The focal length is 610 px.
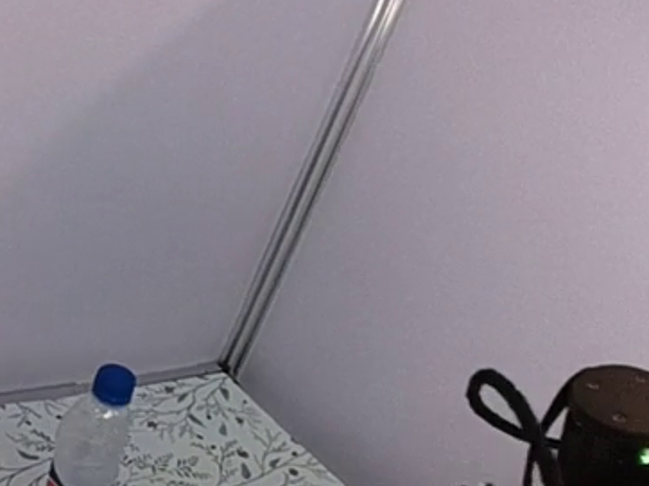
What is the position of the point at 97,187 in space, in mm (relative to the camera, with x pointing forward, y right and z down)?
(642, -249, -64)

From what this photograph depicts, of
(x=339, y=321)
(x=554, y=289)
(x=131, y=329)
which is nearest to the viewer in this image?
(x=554, y=289)

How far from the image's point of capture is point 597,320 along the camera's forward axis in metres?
0.683

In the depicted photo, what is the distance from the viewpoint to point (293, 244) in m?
0.943

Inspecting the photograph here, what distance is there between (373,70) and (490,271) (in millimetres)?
335

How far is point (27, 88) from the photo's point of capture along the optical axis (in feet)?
1.715

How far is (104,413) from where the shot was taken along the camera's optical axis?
0.411 m

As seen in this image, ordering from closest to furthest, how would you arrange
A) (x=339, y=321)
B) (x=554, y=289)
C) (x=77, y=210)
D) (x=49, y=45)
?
1. (x=49, y=45)
2. (x=77, y=210)
3. (x=554, y=289)
4. (x=339, y=321)

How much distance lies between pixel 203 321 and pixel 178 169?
281mm

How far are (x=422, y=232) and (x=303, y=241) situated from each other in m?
0.200

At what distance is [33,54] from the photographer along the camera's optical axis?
1.678 feet

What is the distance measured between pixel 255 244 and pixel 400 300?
0.233m

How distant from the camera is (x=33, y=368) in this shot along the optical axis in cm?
68.9

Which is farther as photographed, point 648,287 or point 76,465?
point 648,287

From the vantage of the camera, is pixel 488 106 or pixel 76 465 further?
pixel 488 106

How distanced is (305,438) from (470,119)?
0.531m

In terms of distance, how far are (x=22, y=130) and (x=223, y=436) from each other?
1.566 feet

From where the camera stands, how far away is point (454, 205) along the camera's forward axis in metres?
0.801

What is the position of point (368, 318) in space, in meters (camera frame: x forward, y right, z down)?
(0.870, 0.063, 0.107)

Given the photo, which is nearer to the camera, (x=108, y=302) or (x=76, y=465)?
(x=76, y=465)

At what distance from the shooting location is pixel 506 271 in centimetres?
75.5

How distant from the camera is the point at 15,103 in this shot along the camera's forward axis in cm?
52.0

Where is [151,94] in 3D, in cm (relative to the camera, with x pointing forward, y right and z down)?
(64.0, -18.6, -16.6)
